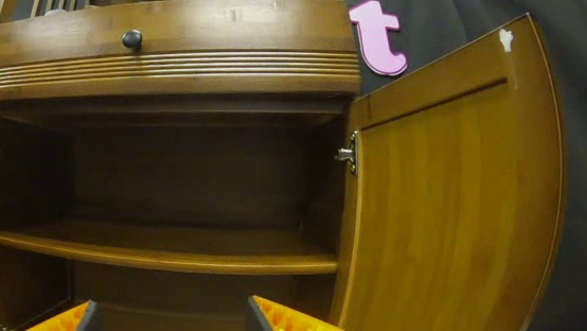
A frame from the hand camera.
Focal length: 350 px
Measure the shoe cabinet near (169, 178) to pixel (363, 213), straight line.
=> 56.5 centimetres
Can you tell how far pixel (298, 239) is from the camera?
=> 69.7 centimetres
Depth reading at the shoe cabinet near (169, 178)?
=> 82.3 centimetres
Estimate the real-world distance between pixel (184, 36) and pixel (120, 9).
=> 11.7 centimetres
